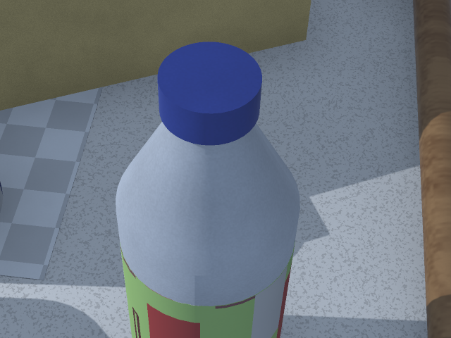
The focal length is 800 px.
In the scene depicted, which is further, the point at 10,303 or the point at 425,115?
the point at 425,115

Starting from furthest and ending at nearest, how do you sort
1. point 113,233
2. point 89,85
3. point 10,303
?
point 89,85, point 113,233, point 10,303

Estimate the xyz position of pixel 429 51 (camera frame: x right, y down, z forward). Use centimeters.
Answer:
(12.3, -7.1, 48.2)

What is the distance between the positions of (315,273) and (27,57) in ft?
0.658

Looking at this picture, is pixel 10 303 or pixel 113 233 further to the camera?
pixel 113 233

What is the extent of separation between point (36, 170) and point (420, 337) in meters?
0.222

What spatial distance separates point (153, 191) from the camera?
24.7 centimetres

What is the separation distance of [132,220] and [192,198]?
26mm

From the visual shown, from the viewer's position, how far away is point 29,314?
386 millimetres

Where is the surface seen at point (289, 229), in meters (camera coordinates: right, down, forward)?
(0.021, 0.020, 0.261)

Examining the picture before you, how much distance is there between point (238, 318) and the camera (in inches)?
10.83

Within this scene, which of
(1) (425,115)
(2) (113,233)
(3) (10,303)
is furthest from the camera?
(1) (425,115)

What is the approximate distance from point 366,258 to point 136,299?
0.536 ft

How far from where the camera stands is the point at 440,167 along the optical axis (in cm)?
42.1

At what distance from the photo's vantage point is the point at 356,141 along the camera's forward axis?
0.465 metres

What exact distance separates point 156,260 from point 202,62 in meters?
0.066

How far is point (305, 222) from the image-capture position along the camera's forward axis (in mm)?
426

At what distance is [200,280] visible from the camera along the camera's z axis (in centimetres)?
25.3

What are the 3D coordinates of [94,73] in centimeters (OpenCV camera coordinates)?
(-7.8, -5.7, 47.8)

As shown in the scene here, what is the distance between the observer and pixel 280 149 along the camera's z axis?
0.459 metres

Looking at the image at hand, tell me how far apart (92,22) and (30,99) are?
0.063 metres

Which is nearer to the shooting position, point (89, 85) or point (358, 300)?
point (358, 300)

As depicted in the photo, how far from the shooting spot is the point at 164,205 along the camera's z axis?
0.807 feet
